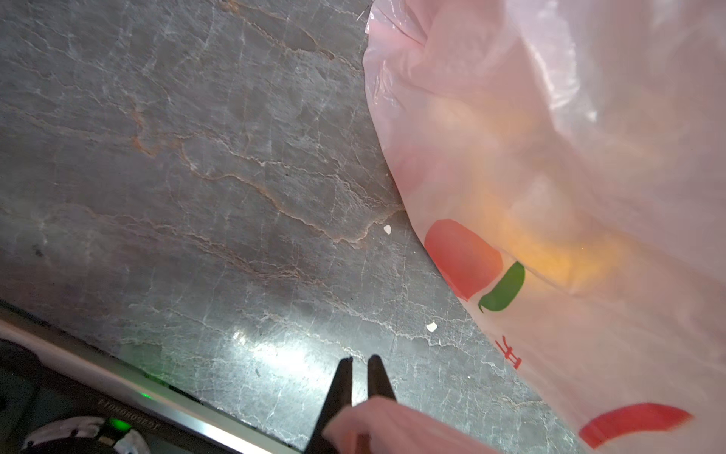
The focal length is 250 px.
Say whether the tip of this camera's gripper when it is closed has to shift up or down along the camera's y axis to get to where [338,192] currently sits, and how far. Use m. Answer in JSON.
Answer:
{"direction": "up", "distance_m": 0.073}

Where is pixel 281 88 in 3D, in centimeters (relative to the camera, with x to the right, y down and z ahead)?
(-5.3, -8.7, 17.3)

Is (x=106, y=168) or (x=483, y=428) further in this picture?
(x=483, y=428)

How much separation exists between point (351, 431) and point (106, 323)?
16.3 centimetres

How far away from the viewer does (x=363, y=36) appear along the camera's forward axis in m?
0.19

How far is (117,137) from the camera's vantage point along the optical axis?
0.485 feet

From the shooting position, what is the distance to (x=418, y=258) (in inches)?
7.77

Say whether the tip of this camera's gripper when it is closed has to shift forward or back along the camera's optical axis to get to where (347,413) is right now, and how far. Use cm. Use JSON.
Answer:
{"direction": "back", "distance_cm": 2.7}

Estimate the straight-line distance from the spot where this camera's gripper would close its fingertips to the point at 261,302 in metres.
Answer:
0.10

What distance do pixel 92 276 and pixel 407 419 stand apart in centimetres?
18.1

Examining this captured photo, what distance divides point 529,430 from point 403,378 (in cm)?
13.4

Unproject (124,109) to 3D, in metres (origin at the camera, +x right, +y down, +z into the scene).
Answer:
(-0.138, -0.063, 0.149)

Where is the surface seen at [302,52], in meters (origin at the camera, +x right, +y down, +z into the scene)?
(-0.040, -0.112, 0.177)

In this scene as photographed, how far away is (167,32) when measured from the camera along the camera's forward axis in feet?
0.51

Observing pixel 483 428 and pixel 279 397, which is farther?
pixel 483 428

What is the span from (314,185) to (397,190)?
6.3 cm

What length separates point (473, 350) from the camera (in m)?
0.21

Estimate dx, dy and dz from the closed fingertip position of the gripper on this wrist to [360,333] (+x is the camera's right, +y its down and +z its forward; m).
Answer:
(0.001, 0.022, 0.090)

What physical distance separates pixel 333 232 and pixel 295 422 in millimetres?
121

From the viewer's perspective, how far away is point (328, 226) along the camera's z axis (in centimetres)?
17.9

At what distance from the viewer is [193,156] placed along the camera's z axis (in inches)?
6.22

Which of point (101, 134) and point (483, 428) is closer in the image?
point (101, 134)

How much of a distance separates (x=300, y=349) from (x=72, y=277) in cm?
13.3

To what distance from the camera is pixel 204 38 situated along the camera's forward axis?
161 mm

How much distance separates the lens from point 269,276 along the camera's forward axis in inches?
6.62
